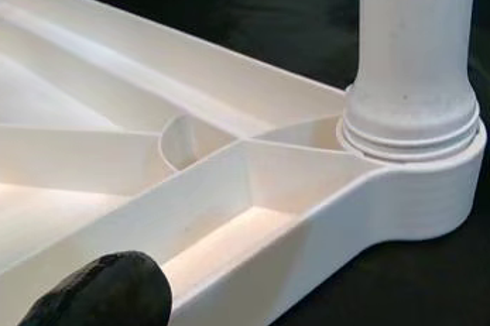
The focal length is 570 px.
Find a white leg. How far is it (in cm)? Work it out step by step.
Location: (411, 112)
Opposite edges: (362, 0), (471, 3)
Span in pixels = √((471 - 362)² + (3 - 0)²) = 109 px
Actual span ≈ 3.2 cm
Depth = focal length × actual span / span in pixels = 570 × 3.2 / 109 = 16.7 cm
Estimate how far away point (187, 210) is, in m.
0.19
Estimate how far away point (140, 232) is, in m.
0.18
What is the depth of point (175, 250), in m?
0.19
